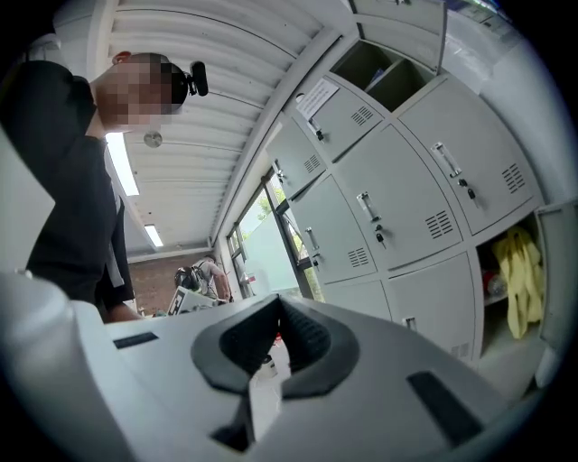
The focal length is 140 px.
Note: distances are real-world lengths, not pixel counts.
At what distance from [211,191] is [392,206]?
2.860m

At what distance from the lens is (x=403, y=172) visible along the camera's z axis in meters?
0.324

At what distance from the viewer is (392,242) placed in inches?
14.69

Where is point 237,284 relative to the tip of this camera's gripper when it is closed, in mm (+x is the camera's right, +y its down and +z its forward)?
(-1345, 1577, 3649)

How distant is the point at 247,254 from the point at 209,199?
153.4cm

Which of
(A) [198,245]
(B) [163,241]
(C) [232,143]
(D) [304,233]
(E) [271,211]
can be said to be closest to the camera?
(D) [304,233]

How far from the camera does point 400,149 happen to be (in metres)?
0.315

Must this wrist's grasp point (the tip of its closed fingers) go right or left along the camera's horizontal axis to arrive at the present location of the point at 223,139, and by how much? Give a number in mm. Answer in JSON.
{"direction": "left", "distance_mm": 829}

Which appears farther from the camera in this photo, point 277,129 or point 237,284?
point 237,284

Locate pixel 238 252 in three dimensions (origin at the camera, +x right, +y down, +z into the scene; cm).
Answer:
(-121.4, 61.4, 355.7)

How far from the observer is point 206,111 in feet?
3.778

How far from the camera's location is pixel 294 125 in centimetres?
63.0

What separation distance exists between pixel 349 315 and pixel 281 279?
2.282 meters

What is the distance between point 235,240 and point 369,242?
12.360ft

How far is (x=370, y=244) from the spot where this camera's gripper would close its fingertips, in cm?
45.6

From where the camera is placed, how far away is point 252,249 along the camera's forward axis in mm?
2934

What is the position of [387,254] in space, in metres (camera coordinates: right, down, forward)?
(0.346, 0.085, 0.387)

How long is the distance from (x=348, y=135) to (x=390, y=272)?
0.526 m

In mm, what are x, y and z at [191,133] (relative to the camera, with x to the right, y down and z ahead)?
(-1160, -1208, 1298)

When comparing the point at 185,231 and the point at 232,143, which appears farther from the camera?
the point at 185,231

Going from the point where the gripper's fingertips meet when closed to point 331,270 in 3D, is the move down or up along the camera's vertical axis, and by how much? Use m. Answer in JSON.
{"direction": "down", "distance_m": 0.128}

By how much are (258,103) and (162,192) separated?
6.990ft

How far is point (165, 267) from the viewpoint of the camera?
344.6 cm

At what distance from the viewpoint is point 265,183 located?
2.180 m

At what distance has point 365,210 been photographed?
43.3cm

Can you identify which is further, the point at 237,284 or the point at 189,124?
the point at 237,284

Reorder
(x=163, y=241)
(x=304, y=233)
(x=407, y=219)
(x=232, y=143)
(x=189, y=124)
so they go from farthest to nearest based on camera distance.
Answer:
1. (x=163, y=241)
2. (x=232, y=143)
3. (x=189, y=124)
4. (x=304, y=233)
5. (x=407, y=219)
